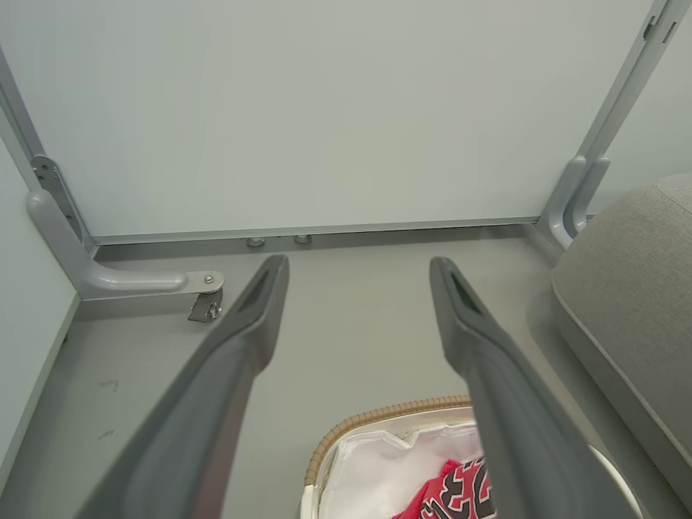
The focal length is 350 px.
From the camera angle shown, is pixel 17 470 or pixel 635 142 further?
pixel 635 142

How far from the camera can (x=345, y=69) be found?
50.1cm

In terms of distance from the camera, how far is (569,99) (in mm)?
607

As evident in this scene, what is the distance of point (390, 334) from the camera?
621 mm

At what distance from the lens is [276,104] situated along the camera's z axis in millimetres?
516

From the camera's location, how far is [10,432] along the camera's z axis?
364 mm

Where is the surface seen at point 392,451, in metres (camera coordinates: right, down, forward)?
(0.052, 0.211, 0.389)

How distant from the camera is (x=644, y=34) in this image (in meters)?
0.555

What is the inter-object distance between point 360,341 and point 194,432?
557 millimetres

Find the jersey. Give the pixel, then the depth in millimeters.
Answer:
(456,494), 367 millimeters

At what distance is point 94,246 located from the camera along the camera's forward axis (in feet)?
2.025

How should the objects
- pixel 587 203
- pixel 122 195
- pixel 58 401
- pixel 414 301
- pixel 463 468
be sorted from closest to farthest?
pixel 463 468
pixel 58 401
pixel 122 195
pixel 414 301
pixel 587 203

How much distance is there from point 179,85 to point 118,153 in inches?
5.74

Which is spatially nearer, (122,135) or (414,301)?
(122,135)

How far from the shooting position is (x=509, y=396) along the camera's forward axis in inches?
2.60

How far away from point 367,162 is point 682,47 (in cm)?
60.3

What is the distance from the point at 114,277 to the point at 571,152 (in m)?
0.852

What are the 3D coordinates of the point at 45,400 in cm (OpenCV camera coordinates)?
(-42.0, 19.8, 48.4)
